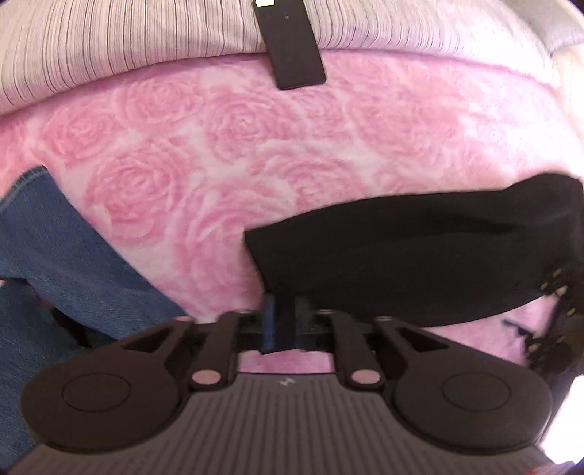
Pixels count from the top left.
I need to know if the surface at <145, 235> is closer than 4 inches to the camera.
nope
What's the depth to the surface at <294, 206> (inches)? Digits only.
11.4
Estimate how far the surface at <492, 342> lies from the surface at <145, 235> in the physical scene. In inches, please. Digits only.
17.5
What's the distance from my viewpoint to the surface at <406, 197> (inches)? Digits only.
12.0
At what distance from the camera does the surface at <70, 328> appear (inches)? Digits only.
6.3
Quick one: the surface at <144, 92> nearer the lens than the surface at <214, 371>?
nope
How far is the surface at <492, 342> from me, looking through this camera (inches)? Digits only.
10.9
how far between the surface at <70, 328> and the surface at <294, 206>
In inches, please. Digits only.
9.7
